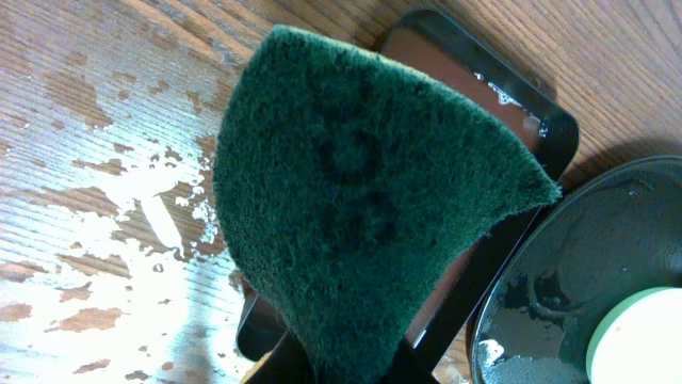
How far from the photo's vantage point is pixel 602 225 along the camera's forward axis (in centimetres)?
37.3

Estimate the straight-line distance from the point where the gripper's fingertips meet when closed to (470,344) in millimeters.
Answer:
318

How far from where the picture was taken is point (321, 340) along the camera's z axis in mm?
66

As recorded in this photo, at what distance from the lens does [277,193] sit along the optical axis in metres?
0.068

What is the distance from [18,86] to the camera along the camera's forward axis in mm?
195

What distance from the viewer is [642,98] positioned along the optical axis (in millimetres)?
334

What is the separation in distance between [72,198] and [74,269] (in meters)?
0.052

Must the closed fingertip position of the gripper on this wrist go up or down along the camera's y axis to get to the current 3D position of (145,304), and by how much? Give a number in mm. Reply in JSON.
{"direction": "down", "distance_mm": 51}

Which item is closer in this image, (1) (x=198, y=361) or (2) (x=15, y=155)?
(2) (x=15, y=155)

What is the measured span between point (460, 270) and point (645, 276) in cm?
28.7

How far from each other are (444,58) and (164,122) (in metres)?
0.202

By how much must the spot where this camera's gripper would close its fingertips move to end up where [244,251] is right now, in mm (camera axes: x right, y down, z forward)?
(-20, -21, -22)

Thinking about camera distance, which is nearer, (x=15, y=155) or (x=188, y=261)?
(x=15, y=155)

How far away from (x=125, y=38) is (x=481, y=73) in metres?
0.241

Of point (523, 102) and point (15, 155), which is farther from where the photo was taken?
point (523, 102)

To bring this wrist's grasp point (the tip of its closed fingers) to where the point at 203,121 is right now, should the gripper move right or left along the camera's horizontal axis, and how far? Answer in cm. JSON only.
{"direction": "left", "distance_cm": 9.2}

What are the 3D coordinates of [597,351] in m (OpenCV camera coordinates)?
(0.327, 0.205, 0.441)

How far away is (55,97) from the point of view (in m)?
0.202

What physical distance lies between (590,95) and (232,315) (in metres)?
0.372

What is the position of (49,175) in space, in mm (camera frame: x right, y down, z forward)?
(-184, -11, 214)

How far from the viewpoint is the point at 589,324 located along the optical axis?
0.430 meters

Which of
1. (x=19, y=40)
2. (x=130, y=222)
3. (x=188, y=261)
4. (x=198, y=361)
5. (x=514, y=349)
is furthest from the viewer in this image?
(x=514, y=349)

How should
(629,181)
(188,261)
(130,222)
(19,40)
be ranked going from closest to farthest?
(19,40) < (130,222) < (188,261) < (629,181)

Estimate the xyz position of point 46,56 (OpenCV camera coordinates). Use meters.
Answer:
(-0.169, -0.077, 0.194)

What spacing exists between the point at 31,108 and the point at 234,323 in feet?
0.668

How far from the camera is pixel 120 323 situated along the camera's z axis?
10.26 inches

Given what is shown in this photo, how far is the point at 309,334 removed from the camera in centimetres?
6.9
